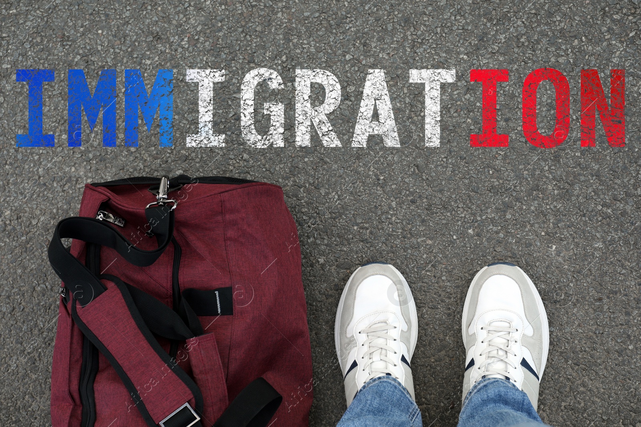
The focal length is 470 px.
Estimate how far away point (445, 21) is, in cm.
64.2
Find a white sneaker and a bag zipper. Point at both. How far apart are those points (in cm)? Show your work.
White sneaker: at (505, 329), depth ≈ 62.4 cm
Bag zipper: at (176, 289), depth ≈ 51.3 cm
Offset in the image plane ≈ 41.3 cm
Depth offset = 62.4 − 51.3 = 11.1 cm
Distance = √(offset in the image plane² + depth offset²) = √(41.3² + 11.1²) = 42.8 cm
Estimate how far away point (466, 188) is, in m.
0.63
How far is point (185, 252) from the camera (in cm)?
52.3
